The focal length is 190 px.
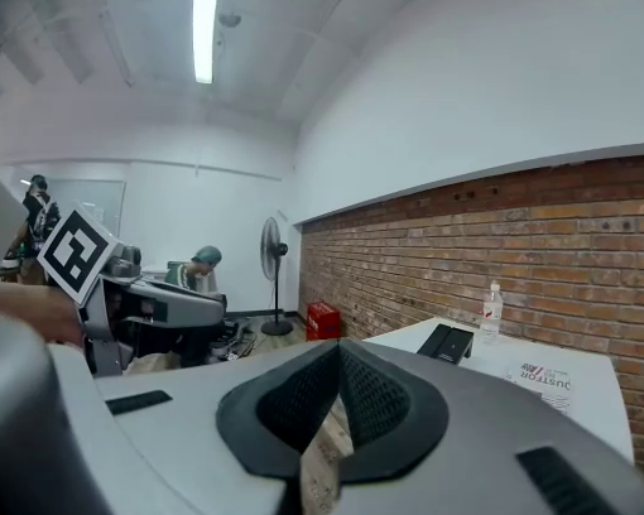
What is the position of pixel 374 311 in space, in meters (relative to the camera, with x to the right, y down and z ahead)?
(0.386, 0.404, 1.365)

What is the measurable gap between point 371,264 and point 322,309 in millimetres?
652

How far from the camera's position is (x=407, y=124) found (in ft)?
2.94

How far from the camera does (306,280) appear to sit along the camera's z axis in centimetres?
267.2

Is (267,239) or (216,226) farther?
(216,226)

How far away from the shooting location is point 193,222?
2.38 metres

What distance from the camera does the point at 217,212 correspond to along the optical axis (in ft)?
8.22

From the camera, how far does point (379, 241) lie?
1341 mm

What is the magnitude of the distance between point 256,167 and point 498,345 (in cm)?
321.4

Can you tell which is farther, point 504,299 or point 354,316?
point 354,316

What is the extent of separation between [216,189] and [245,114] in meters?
1.34

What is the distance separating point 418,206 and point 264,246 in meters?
1.80

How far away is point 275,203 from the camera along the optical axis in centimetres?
284.0

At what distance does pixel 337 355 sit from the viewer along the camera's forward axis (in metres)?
0.10

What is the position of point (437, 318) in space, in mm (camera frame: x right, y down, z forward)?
(591, 325, 867)

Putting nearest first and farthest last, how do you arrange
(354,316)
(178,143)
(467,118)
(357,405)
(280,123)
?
(357,405) → (467,118) → (354,316) → (178,143) → (280,123)

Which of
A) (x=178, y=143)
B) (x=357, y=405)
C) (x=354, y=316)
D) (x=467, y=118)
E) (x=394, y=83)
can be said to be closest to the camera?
(x=357, y=405)

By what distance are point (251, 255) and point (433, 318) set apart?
8.158ft

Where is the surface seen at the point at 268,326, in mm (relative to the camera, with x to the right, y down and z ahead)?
(-715, 913, 2444)

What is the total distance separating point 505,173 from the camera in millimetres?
567

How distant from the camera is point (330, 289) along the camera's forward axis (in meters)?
2.02

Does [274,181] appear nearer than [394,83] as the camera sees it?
No

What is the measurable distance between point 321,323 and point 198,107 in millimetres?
3466
